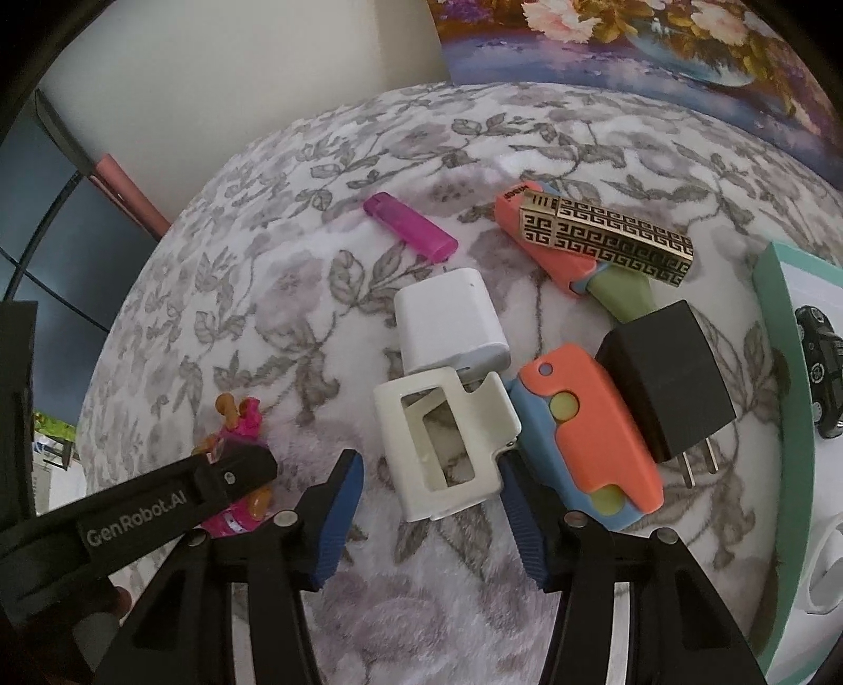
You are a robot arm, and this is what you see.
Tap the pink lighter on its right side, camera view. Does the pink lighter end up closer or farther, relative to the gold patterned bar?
Farther.
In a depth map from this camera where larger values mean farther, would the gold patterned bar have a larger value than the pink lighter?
No.
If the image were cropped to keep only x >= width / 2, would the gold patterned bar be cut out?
No.
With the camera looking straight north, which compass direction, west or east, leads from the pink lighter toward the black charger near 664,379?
East.
